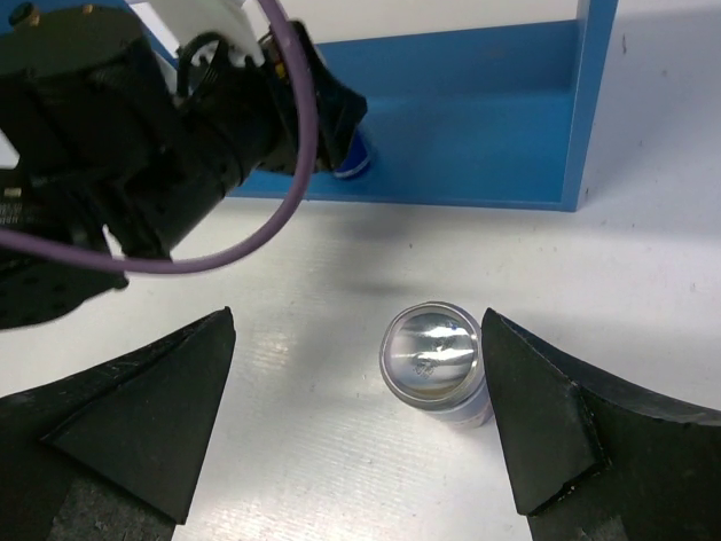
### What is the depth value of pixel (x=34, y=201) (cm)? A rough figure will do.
22

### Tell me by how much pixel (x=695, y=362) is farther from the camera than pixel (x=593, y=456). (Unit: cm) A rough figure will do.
22

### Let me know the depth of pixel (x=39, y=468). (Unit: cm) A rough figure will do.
7

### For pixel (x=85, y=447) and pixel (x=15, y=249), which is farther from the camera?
pixel (x=15, y=249)

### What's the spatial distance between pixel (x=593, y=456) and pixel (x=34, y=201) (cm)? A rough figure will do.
25

